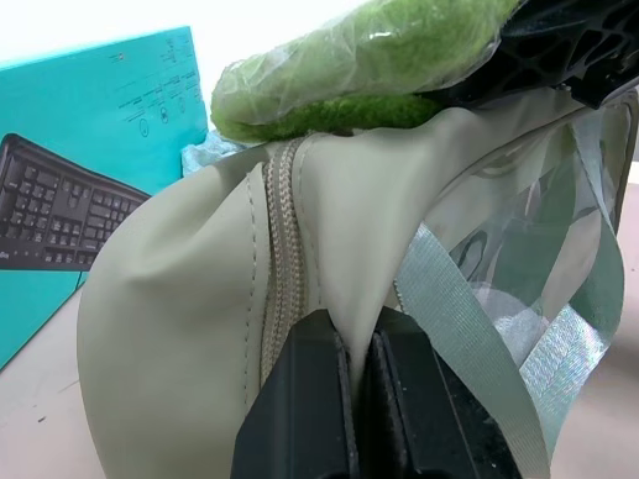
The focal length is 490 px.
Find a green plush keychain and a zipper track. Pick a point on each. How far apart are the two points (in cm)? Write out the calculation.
Green plush keychain: at (351, 74), depth ≈ 9.1 cm
Zipper track: at (286, 308), depth ≈ 10.2 cm
Offset in the image plane ≈ 4.6 cm
Depth offset = 10.2 - 9.1 = 1.1 cm
Total distance = √(offset in the image plane² + depth offset²) = √(4.6² + 1.1²) = 4.7 cm
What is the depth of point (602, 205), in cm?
19.9
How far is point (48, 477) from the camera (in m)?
0.225
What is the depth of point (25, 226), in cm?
30.2
